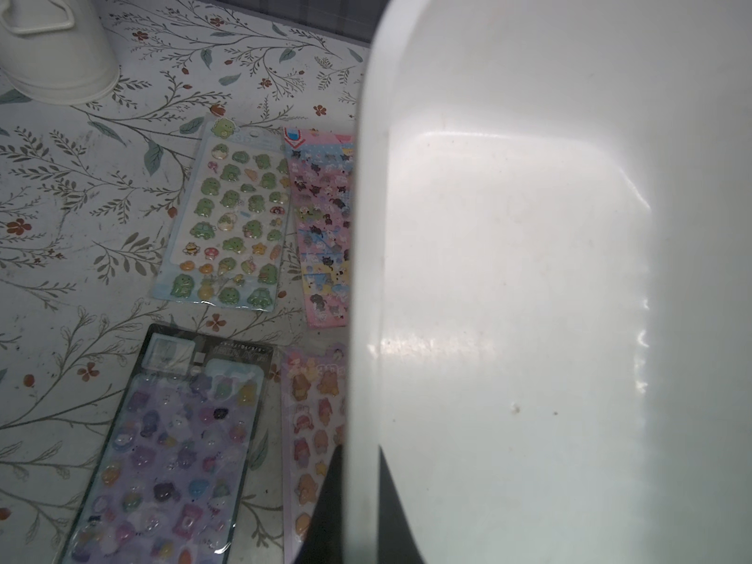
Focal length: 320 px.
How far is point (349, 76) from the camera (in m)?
0.425
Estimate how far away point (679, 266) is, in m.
0.132
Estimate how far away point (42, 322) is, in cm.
22.5
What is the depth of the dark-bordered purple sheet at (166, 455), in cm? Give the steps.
Real size ≈ 9.0 cm
Opposite edges: (106, 443), (244, 472)
Apparent size = √((244 − 106)² + (472 − 443)²) = 141 px
Depth = focal length × real size / apparent size = 320 × 9.0 / 141 = 20.4 cm
